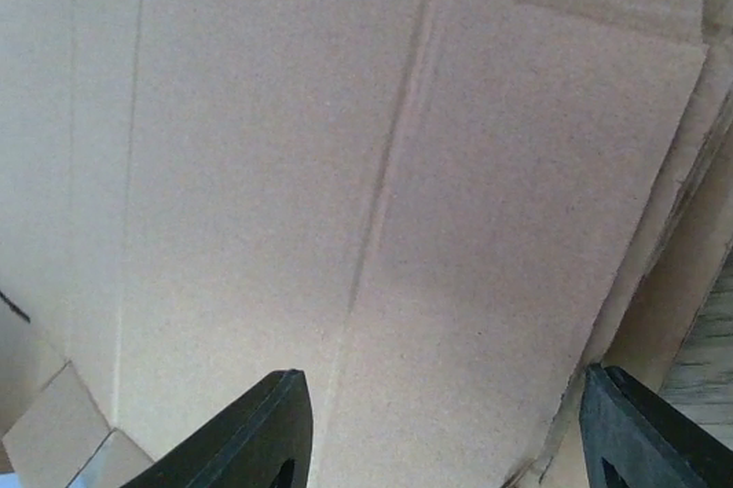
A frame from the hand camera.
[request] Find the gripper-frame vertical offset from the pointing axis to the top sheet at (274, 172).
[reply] Up: 2.3 centimetres.
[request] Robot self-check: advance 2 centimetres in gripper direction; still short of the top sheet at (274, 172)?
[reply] Yes.
